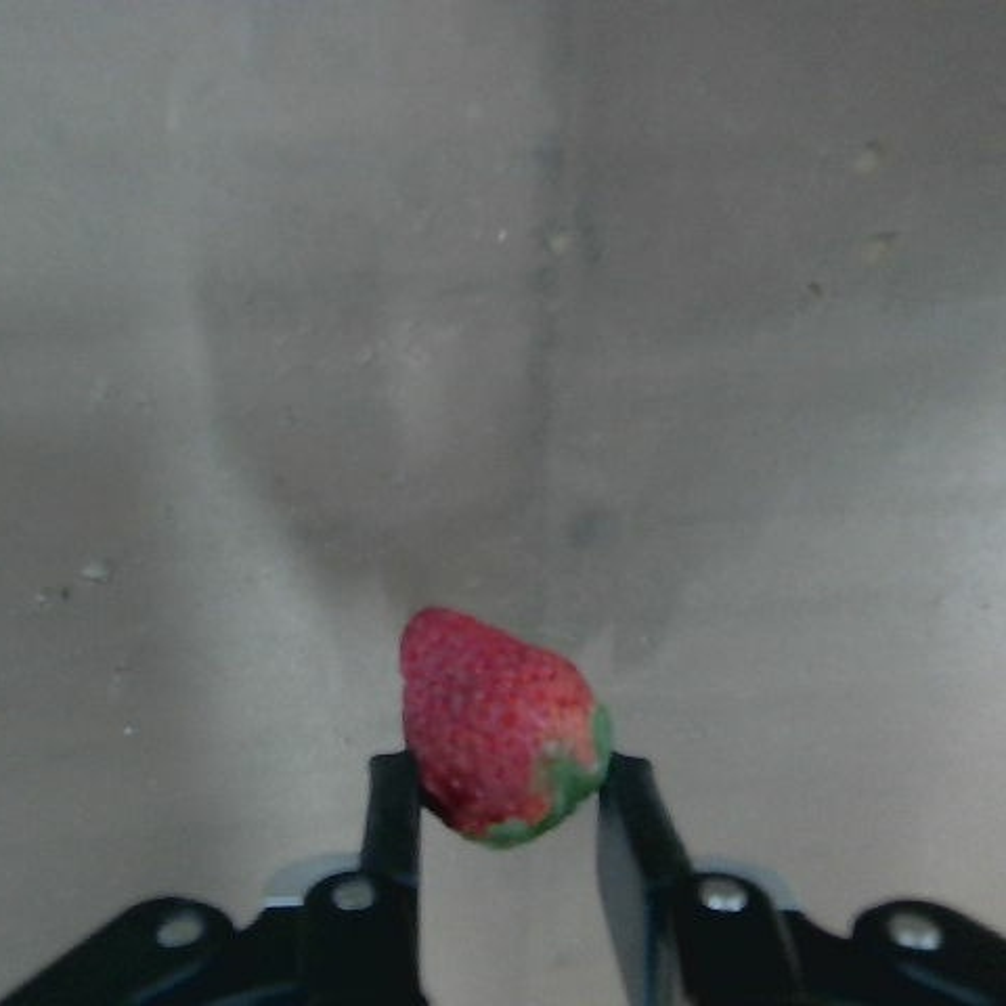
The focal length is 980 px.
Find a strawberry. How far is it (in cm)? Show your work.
Location: (508, 732)
Opposite edges: (402, 698), (598, 783)
Apparent size = sqrt((598 - 402)^2 + (783 - 698)^2) = 214 px
True size ≈ 3.3 cm
Depth = focal length * true size / apparent size = 980 * 3.3 / 214 = 15.1 cm
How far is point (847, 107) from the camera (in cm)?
15.1
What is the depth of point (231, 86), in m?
0.136
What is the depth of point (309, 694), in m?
0.178
